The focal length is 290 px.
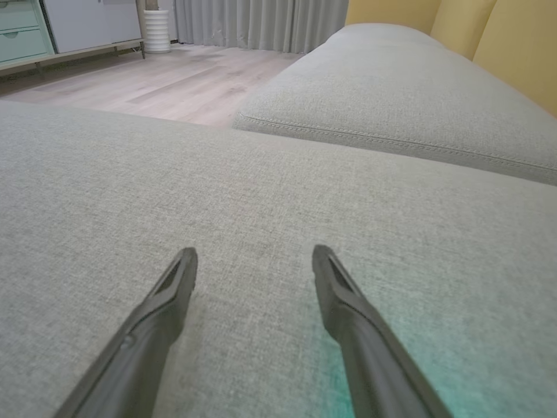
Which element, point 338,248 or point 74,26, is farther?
point 74,26

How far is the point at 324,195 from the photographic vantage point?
0.171m

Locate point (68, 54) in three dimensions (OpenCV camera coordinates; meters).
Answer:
(-1.458, -1.082, 1.894)

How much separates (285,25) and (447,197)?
11.804ft

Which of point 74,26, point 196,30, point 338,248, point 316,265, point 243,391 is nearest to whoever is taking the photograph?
point 243,391

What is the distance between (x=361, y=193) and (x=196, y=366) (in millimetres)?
135

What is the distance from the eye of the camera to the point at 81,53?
2224mm

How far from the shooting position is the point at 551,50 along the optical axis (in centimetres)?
66.4

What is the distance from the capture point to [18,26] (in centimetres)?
155.6

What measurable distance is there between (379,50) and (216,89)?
4.104 feet

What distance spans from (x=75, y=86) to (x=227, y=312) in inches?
89.66

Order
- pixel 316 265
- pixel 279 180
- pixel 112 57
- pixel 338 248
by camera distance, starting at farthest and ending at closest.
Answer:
pixel 112 57, pixel 279 180, pixel 338 248, pixel 316 265

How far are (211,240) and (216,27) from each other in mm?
3937

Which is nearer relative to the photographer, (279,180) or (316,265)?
(316,265)

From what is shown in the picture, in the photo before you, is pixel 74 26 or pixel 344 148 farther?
pixel 74 26

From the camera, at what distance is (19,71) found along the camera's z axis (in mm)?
1856

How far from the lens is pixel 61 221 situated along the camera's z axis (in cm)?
12.9

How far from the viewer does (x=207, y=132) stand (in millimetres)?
260

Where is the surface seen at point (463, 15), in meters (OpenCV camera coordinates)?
(0.836, -0.875, 1.398)

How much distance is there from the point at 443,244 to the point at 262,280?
0.302ft

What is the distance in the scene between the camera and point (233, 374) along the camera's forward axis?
81mm

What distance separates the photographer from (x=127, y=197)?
15.1 centimetres

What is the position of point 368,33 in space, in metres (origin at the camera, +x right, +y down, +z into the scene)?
(0.394, -0.769, 1.348)
